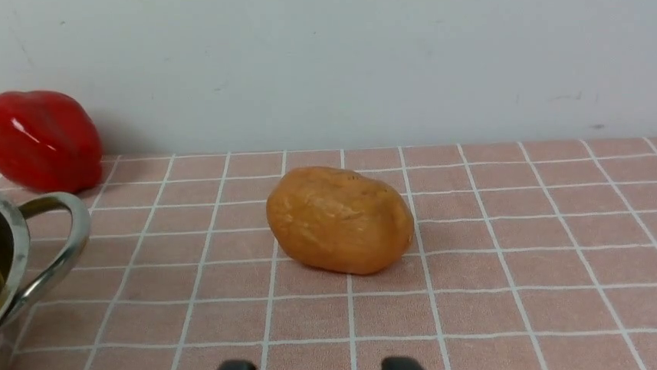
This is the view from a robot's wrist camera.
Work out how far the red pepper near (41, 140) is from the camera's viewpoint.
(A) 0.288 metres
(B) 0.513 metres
(B)
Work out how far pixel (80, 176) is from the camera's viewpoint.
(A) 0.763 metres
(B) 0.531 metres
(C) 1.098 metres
(B)
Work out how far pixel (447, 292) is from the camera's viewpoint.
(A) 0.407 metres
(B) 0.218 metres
(A)
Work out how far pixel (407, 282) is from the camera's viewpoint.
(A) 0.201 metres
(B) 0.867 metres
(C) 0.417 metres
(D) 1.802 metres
(C)
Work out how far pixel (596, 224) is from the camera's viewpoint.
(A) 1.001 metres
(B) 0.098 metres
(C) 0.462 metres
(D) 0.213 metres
(C)
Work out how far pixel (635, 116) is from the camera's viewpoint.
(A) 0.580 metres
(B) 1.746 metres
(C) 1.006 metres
(A)
